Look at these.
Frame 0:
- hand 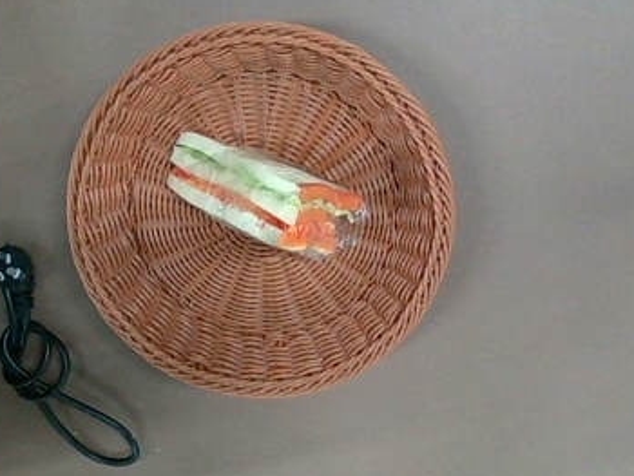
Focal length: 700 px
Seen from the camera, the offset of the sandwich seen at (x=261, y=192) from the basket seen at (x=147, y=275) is 100 millimetres right, 61 millimetres up and 108 millimetres back.
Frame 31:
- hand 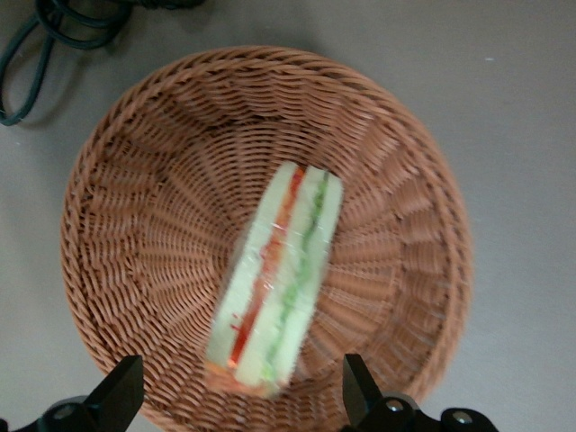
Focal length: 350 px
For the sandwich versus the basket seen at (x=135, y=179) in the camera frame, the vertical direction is down.
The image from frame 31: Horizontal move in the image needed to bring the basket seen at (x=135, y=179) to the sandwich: right.
